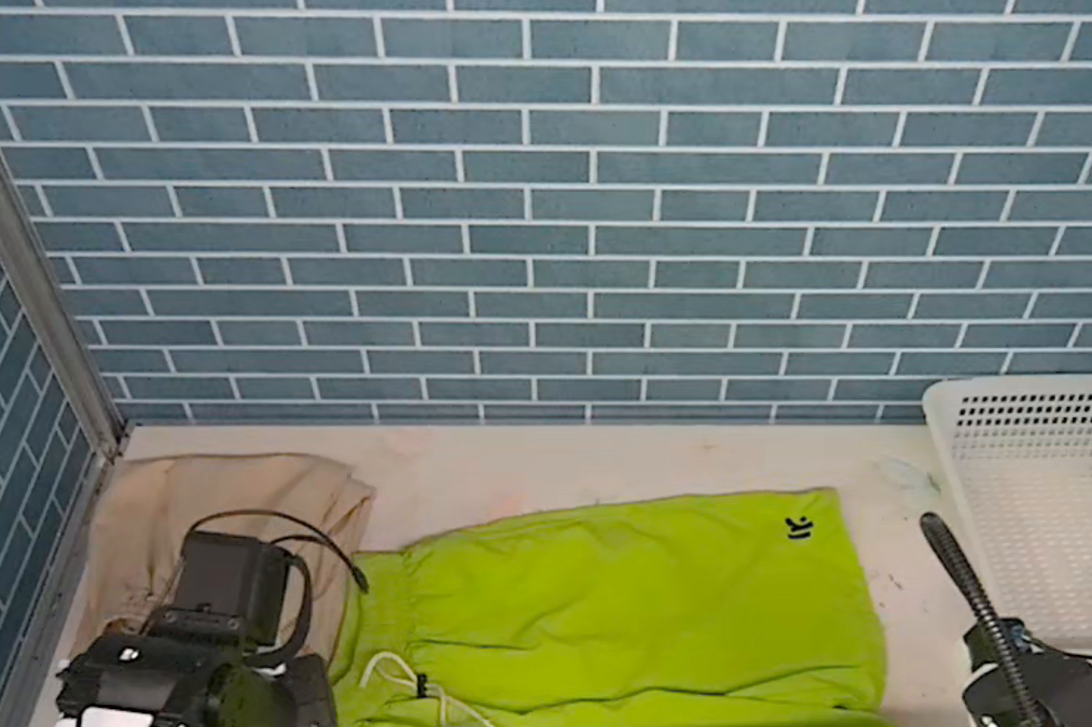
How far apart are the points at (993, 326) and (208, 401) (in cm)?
89.5
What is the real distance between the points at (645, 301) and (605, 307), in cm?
4.4
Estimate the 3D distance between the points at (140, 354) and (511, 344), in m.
0.41
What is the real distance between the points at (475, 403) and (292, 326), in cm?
22.5
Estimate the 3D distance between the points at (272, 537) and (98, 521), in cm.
20.1
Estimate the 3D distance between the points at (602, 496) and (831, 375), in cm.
29.9
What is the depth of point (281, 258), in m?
1.12
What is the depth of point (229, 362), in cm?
122.7
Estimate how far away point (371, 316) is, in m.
1.18
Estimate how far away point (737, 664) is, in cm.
100.8
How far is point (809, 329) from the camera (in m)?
1.18
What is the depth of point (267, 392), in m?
1.27
